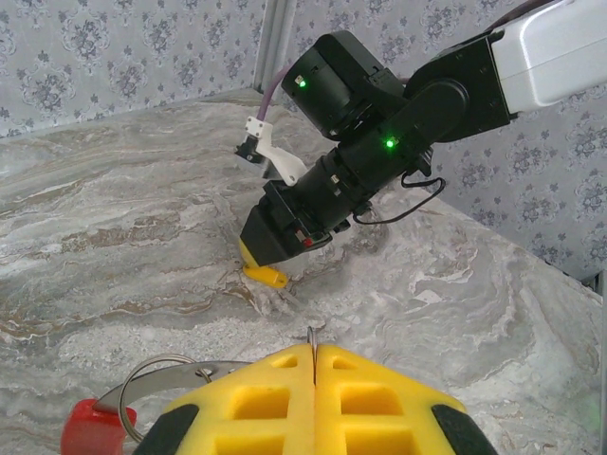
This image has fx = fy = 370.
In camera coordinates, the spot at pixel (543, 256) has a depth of 64 cm.
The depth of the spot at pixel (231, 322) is 35 cm.
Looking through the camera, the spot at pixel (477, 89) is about 24 cm away.
